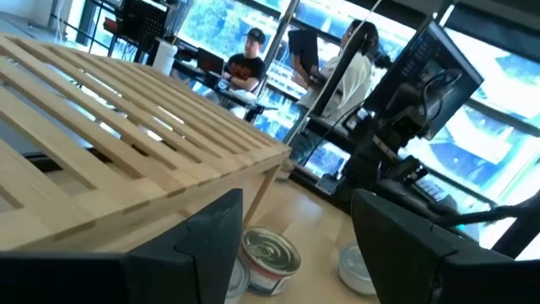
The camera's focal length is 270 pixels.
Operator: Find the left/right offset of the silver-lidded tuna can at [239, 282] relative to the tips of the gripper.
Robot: For the fingers to line up with the silver-lidded tuna can at [239, 282], the hand should shift 0.046 m to the left.
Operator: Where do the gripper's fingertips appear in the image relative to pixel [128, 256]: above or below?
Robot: In the image, the gripper's fingertips are above pixel [128, 256].
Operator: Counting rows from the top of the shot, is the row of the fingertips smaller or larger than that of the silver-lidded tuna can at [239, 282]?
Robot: The row number is smaller for the fingertips.
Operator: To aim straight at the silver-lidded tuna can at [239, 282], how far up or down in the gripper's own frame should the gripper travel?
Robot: In tool coordinates, the vertical delta from the gripper's pointing axis to the silver-lidded tuna can at [239, 282] is 0.173 m down.
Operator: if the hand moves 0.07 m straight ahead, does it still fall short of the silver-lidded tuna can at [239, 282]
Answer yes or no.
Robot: yes
